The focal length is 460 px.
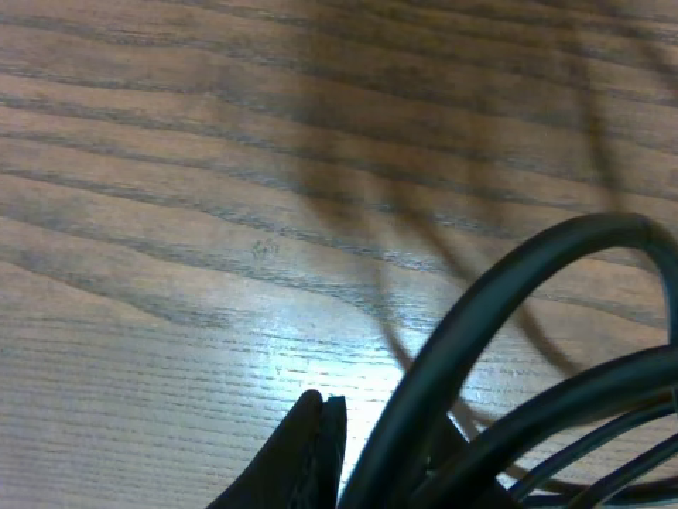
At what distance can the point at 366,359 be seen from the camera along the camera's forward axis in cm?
14.4

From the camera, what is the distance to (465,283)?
0.441 feet

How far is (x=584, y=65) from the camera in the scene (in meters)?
0.12

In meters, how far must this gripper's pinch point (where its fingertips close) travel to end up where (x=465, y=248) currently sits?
0.06

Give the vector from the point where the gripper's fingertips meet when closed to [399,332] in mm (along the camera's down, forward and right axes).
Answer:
(-10, 45, 14)

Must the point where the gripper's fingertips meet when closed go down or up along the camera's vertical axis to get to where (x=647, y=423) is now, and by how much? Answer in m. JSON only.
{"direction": "down", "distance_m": 0.020}

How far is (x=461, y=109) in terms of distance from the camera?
4.84 inches

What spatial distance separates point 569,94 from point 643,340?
7.7 cm

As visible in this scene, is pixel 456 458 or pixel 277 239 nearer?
pixel 456 458

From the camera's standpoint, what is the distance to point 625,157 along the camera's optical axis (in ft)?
0.40

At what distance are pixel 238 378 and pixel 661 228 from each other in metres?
0.13

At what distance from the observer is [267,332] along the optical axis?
0.475 feet

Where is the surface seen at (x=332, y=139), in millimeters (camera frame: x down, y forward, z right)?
(-32, 128, -2)

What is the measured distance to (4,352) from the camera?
15.5cm

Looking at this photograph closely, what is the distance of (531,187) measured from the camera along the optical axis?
12.6 centimetres

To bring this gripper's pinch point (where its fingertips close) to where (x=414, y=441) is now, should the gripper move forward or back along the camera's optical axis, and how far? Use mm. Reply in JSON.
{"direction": "back", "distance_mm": 28}

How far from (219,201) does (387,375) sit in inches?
2.90

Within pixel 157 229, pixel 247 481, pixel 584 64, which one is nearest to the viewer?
pixel 247 481

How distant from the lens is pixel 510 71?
119 mm

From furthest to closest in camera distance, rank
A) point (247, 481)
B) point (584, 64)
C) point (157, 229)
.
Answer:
point (157, 229)
point (584, 64)
point (247, 481)

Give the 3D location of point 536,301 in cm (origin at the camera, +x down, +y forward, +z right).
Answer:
(1.4, 13.4, 5.9)

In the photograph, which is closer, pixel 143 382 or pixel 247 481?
pixel 247 481

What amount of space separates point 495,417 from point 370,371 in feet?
0.14

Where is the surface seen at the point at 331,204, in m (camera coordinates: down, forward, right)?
(-0.014, 0.133, -0.002)

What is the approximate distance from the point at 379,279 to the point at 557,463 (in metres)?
0.08

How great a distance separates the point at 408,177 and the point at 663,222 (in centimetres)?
7.4

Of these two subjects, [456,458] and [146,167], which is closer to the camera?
[456,458]
